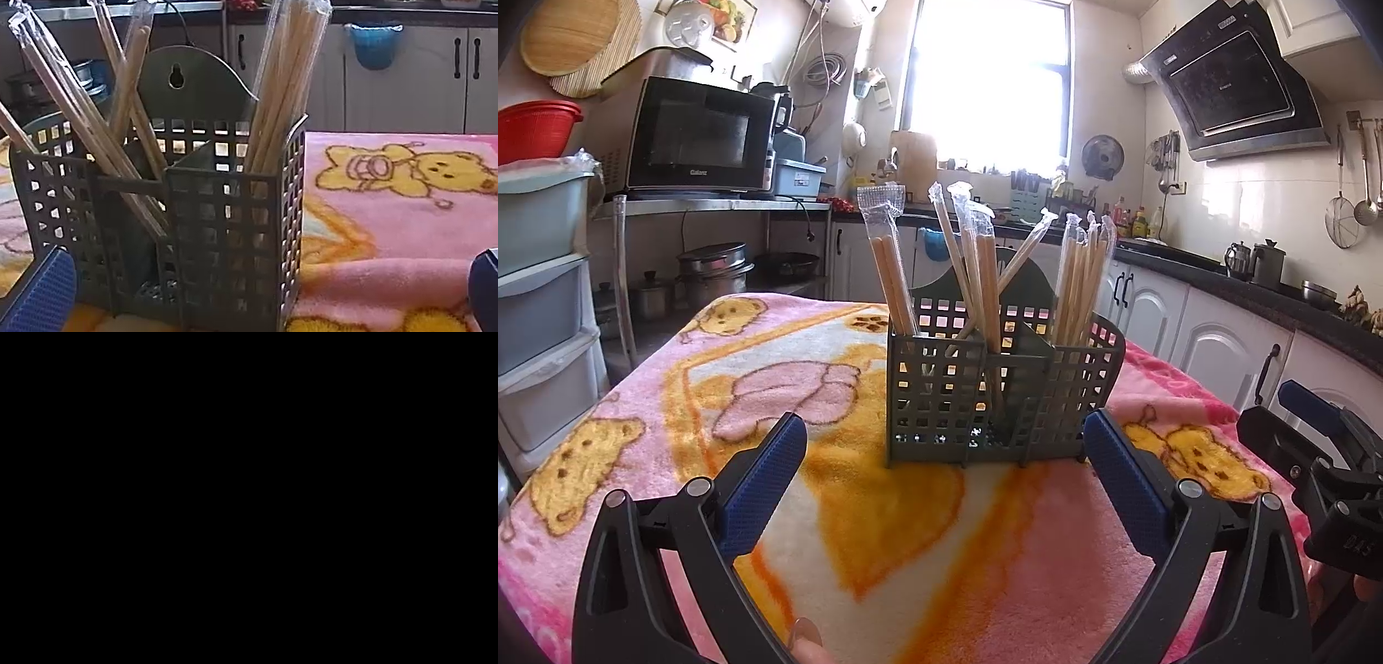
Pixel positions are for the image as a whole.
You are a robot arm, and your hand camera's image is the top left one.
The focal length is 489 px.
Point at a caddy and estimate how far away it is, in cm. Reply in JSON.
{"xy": [170, 225], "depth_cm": 25.6}
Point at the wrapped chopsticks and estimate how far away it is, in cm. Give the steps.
Position in the image: (289, 74)
Edges: (259, 67), (311, 78)
Apparent size = sqrt((311 - 259)^2 + (78 - 67)^2) = 53 px
True size: about 3.2 cm
Depth = focal length * true size / apparent size = 489 * 3.2 / 53 = 29.5 cm
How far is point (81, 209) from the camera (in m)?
0.271
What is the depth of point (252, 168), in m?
0.286
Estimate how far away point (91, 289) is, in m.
0.287
